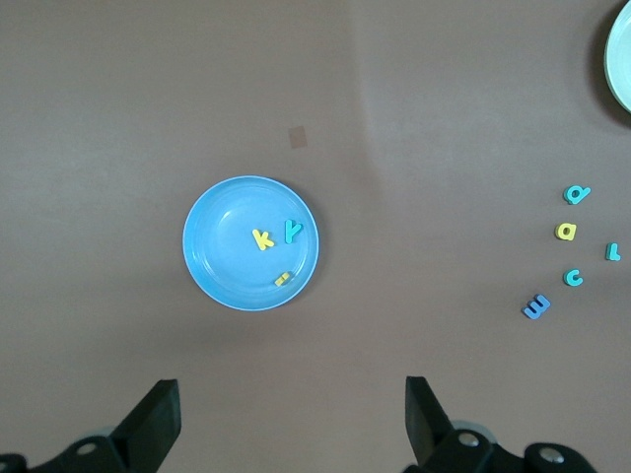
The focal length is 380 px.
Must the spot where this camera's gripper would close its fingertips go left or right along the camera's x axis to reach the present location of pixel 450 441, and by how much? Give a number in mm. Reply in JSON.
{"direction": "right", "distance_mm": 47}

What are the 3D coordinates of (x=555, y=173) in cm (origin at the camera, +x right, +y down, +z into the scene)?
(34.5, -9.8, 55.3)

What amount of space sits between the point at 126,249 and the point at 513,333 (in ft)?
1.99

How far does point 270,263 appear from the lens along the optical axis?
57.2 centimetres

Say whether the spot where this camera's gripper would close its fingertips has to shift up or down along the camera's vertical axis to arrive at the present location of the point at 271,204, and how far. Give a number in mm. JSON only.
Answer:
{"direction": "up", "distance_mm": 116}

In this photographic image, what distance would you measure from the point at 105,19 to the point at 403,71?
16.99 inches

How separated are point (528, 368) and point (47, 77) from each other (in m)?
0.84

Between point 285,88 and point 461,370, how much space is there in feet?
1.65

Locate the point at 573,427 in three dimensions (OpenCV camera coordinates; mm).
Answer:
(401, 294, 597)

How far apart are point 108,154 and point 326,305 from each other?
397 millimetres

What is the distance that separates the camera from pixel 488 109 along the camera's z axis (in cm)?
54.4

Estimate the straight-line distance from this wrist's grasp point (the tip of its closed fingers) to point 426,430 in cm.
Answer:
6.3

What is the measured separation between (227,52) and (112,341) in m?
0.47

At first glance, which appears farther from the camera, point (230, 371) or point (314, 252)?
point (230, 371)

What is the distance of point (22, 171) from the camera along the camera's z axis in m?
0.57

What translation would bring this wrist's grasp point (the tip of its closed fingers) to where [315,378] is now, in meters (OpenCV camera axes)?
(0.006, 0.154, 0.434)

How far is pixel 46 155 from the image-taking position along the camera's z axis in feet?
1.86

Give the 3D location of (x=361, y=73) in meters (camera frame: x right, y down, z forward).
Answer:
(0.061, -0.239, 0.542)

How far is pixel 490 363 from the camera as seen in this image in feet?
1.93

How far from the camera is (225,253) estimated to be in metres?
0.57

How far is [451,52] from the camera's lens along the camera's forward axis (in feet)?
1.76

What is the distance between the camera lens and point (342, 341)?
0.59 metres

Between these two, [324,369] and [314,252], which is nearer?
[314,252]

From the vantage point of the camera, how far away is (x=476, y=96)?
542 mm
